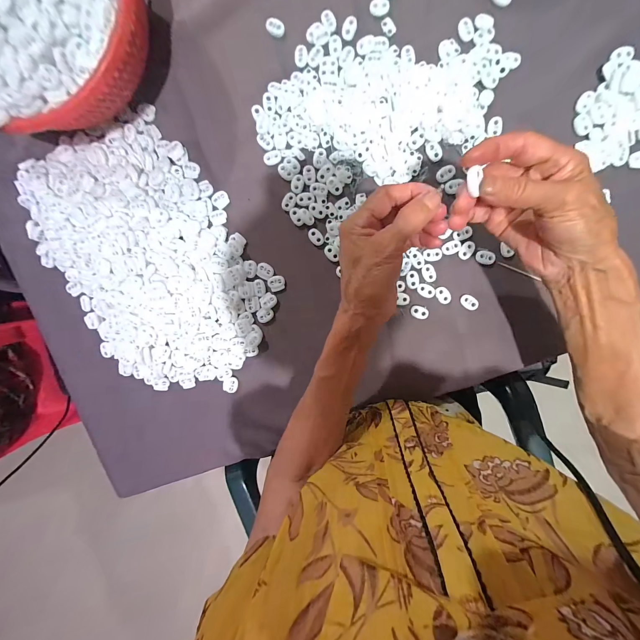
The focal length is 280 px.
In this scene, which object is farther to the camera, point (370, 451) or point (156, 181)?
point (156, 181)

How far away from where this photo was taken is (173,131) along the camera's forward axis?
348mm

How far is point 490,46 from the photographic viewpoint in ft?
1.015

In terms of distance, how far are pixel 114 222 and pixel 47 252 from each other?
4.85 inches

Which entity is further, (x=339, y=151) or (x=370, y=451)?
(x=339, y=151)

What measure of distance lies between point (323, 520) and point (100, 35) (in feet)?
1.527

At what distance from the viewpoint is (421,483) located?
0.255 metres

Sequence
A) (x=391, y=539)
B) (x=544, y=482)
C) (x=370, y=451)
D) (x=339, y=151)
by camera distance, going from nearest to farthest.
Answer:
(x=391, y=539)
(x=544, y=482)
(x=370, y=451)
(x=339, y=151)

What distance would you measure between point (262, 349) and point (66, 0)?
0.375 meters

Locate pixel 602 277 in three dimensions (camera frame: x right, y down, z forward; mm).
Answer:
(215, -32, 213)

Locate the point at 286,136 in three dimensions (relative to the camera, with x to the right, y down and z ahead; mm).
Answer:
(-40, -221, 338)

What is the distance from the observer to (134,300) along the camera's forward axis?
1.170 feet

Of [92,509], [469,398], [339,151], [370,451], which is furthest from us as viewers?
[92,509]

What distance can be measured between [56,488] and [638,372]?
4.555ft

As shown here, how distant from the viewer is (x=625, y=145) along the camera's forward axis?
0.309 metres

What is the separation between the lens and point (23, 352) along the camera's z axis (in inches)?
24.98

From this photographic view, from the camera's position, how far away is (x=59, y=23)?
0.808 ft

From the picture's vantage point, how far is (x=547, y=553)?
192 mm

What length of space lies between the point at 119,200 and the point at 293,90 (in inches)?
9.59

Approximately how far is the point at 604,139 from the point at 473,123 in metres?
0.145

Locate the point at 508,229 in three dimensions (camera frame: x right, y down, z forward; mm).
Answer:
(164, -79, 243)

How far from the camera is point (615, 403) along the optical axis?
0.816 ft

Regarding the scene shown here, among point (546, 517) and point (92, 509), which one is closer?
point (546, 517)
